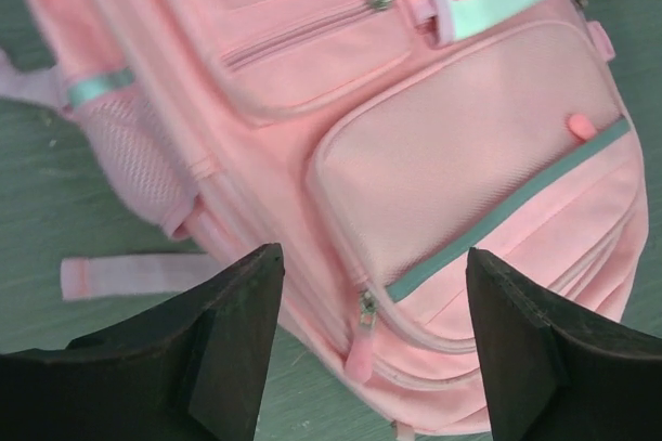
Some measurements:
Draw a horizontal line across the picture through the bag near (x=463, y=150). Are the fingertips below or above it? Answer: below
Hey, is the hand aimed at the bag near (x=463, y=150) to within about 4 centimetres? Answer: no
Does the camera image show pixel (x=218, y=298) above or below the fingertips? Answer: below
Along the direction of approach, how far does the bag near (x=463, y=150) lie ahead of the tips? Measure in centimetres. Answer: 10.5
